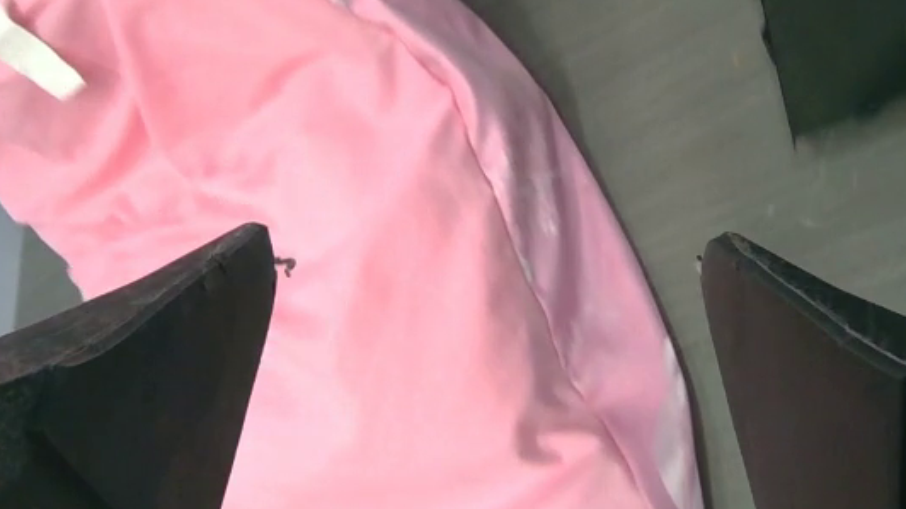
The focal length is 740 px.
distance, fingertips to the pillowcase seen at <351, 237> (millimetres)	239
